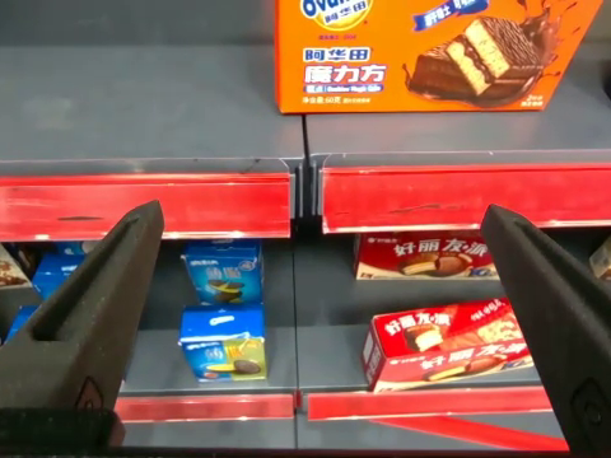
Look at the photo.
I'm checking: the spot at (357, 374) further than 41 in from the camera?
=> nope
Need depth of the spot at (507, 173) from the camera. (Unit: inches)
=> roughly 9.9 in
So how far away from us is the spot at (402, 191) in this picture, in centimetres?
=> roughly 25.5 cm
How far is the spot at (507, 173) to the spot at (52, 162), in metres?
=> roughly 0.272 m
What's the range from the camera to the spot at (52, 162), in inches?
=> roughly 9.6 in
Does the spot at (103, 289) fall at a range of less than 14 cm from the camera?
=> yep
